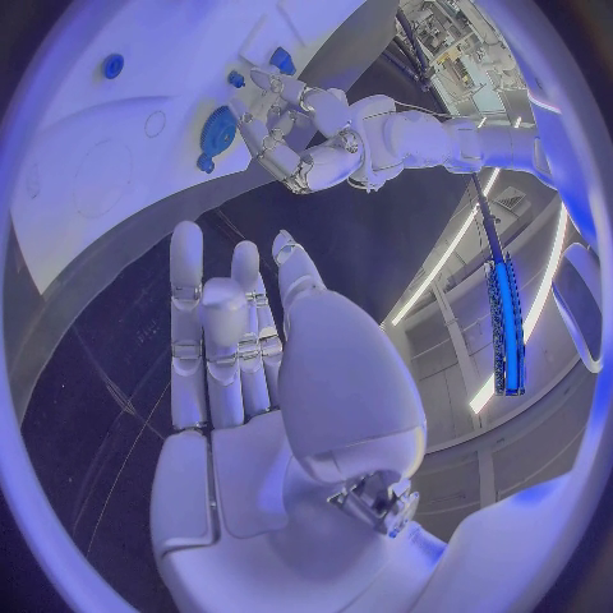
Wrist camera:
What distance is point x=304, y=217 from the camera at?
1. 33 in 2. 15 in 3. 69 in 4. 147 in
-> 1
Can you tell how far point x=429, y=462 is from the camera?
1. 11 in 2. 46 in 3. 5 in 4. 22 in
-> 2
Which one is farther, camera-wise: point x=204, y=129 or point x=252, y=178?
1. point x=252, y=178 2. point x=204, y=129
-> 1
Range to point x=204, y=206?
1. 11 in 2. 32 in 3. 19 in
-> 1
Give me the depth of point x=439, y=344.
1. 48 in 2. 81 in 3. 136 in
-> 2
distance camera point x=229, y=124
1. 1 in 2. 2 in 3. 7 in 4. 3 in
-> 3
